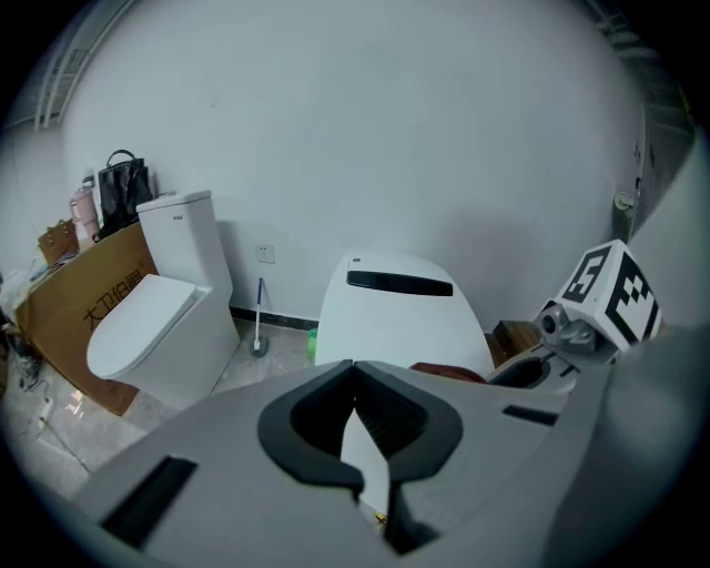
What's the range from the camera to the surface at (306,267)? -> From where the picture was taken, the surface at (306,267) is about 672 mm away.
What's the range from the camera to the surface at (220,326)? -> From where the picture was taken, the surface at (220,326) is about 568 mm away.
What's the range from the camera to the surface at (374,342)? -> From where the picture was taken, the surface at (374,342) is about 312 mm away.
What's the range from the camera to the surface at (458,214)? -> From where the picture was taken, the surface at (458,214) is about 519 mm away.
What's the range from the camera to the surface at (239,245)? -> From where the picture was taken, the surface at (239,245) is about 625 mm away.
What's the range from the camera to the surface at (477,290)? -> From where the picture was taken, the surface at (477,290) is about 687 mm away.
